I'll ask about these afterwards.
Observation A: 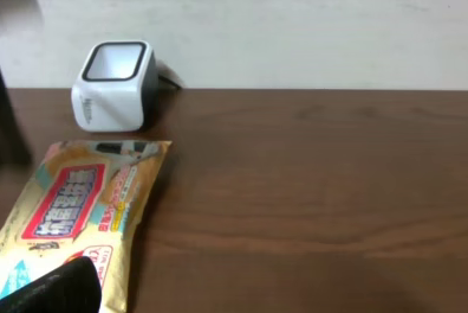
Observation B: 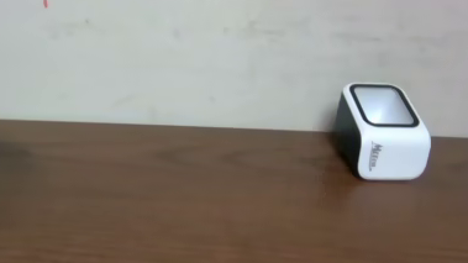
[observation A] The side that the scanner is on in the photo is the left.
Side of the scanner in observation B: right.
